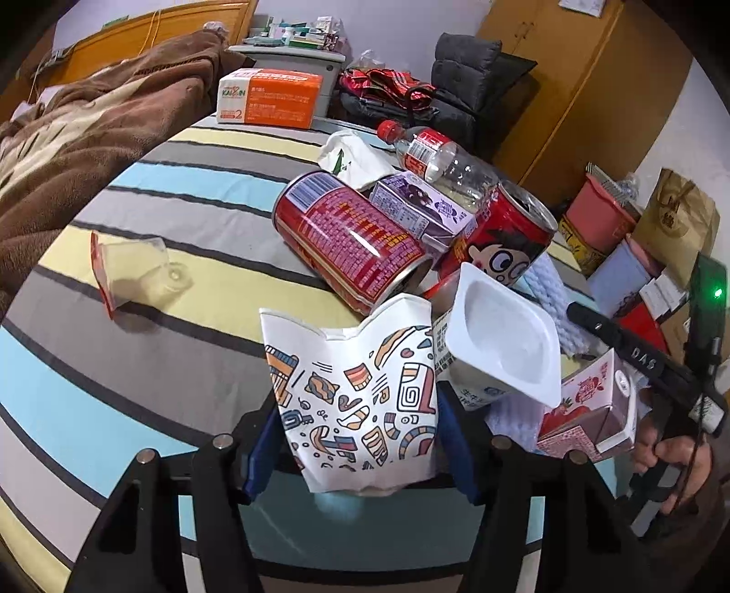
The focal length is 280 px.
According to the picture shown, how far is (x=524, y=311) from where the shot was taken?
0.12 metres

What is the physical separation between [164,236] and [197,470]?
0.16 metres

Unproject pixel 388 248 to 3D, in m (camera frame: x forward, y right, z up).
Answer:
(0.130, 0.013, 0.031)

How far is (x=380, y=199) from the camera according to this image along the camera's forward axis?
0.20m

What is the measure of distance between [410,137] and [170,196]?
0.25m

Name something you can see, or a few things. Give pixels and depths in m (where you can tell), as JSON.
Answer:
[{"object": "brown blanket", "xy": [69, 151]}, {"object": "orange box", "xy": [269, 96], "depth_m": 0.252}, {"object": "crumpled paper cup", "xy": [361, 406], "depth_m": 0.100}]

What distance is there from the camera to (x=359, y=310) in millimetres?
146

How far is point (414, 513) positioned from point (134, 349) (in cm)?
16.1

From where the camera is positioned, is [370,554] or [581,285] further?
[581,285]

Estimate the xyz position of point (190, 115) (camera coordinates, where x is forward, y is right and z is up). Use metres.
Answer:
(0.488, -0.440, 0.515)

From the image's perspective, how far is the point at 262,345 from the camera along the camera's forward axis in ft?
0.44

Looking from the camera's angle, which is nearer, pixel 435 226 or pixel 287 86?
pixel 435 226

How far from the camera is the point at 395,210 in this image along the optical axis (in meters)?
0.19

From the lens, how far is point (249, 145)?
0.25m

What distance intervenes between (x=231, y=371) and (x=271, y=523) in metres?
0.07

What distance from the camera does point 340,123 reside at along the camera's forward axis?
0.35 metres

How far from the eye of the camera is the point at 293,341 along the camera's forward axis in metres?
0.10

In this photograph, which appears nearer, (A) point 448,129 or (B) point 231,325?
(B) point 231,325
